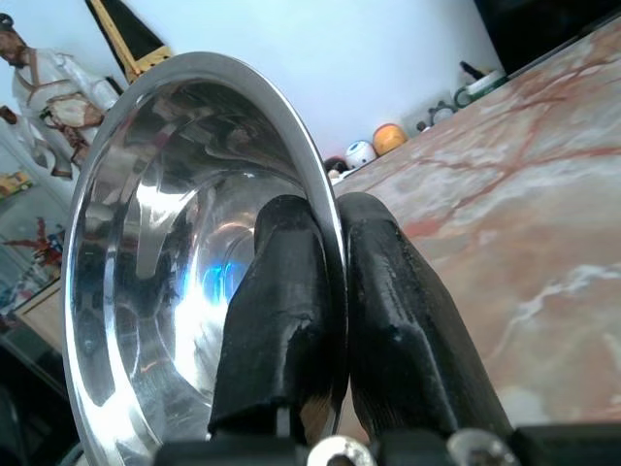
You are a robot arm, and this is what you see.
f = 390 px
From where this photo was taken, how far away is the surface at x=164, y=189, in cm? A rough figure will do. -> The surface at x=164, y=189 sits about 16 cm away.
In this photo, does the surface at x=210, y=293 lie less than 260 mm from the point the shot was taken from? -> Yes
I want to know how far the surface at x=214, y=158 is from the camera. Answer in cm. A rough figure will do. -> 15 cm or so.
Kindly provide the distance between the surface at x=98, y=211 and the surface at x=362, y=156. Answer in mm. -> approx 1214 mm
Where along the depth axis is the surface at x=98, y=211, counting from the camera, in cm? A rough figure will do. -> 17 cm or so.
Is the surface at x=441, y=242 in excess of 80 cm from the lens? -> No
